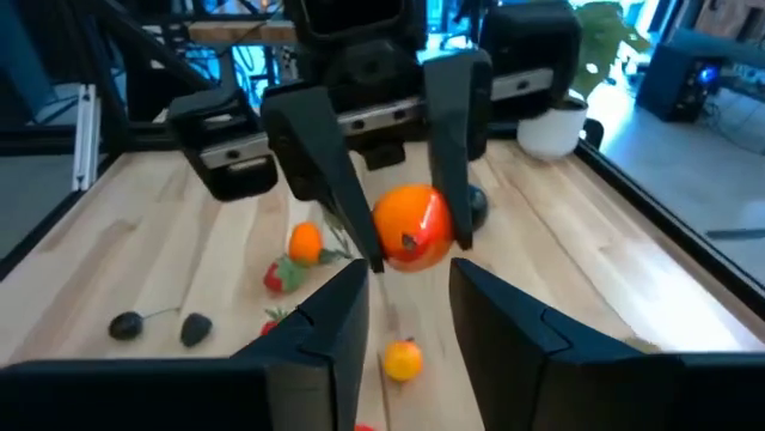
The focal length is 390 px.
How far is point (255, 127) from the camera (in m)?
0.184
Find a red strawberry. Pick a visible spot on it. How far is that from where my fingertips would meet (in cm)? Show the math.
Where the fingertips would meet: pixel (418, 279), depth ≈ 10.9 cm
Red strawberry: pixel (285, 274), depth ≈ 36.6 cm
Ahead = object depth − fingertip depth = 36.6 − 10.9 = 25.7 cm
Right of the fingertips ≈ -10.0 cm
Down from the fingertips ≈ 3.9 cm
Total distance = √(ahead² + right² + down²) = √(25.7² + (-10.0)² + 3.9²) = 27.9 cm
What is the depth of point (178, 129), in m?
0.170
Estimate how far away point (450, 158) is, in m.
0.143
